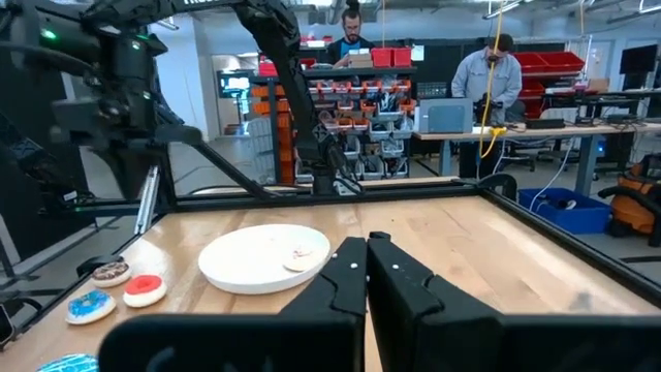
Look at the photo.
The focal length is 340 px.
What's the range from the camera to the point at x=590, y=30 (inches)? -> The camera is 168 in from the point at x=590, y=30.
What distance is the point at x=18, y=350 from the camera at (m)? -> I'd estimate 0.35 m.
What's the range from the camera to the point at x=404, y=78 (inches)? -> 87 in, roughly.
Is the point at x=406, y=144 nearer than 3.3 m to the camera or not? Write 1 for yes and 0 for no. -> 1
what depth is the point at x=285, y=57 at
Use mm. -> 611 mm or so.
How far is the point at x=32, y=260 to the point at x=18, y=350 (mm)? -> roughly 2472 mm
